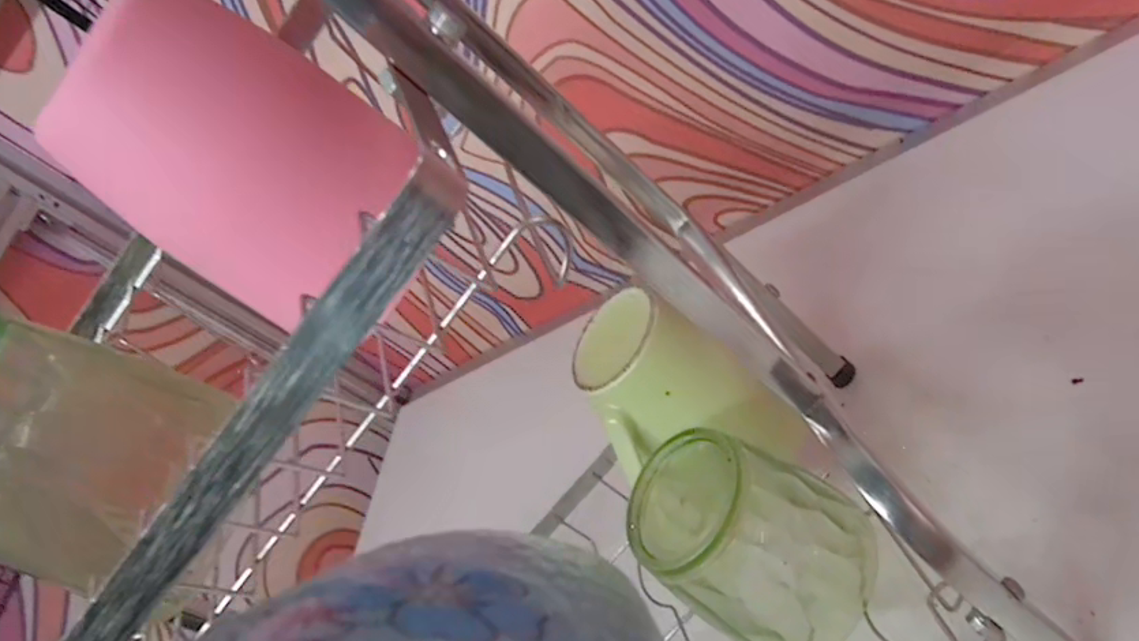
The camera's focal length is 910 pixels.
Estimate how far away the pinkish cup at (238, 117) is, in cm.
25.9
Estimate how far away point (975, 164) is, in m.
0.559
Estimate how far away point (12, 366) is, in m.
0.282
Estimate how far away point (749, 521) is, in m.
0.360
